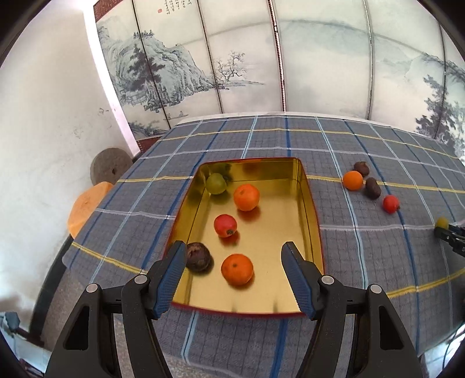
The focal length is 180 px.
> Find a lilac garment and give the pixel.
No lilac garment in view.
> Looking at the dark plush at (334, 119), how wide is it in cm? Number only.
Dark plush not visible.
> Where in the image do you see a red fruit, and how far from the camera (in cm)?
(224, 225), 23.6 cm
